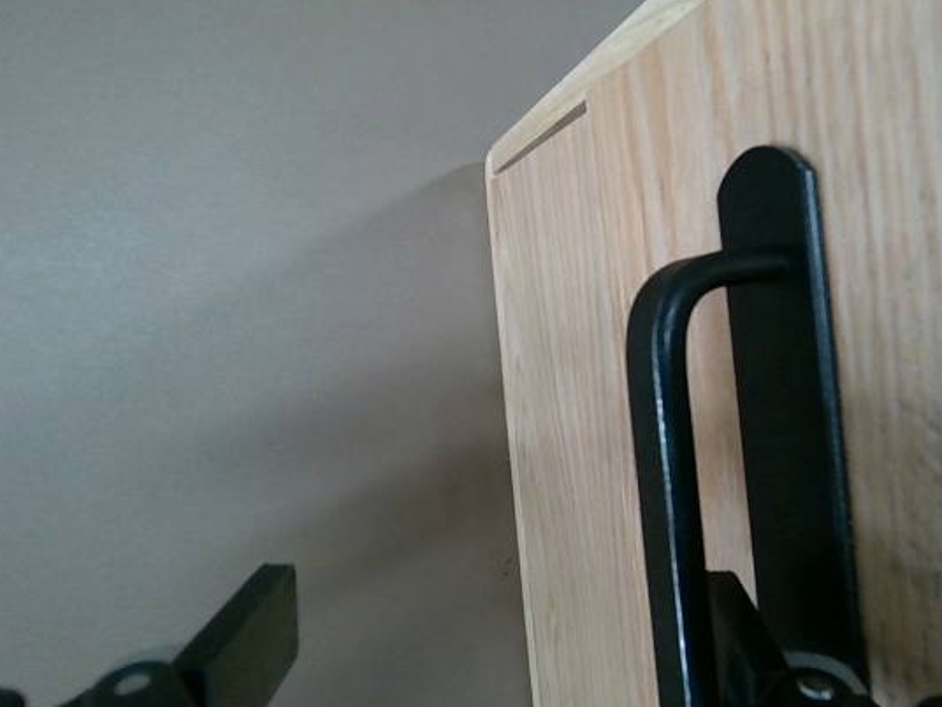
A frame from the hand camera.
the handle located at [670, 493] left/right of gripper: Right.
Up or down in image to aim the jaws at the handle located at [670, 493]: Up.
